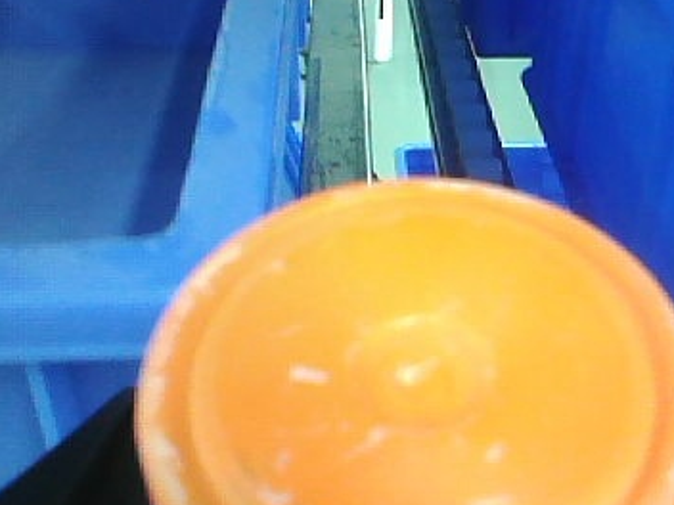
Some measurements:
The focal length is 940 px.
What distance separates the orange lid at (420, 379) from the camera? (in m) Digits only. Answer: 0.084
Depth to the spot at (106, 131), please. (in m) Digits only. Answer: 0.538
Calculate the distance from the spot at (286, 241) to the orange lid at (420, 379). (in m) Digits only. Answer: 0.020
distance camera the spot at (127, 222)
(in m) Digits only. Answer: 0.472
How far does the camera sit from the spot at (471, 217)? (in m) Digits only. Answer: 0.097
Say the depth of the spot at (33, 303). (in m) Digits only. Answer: 0.166
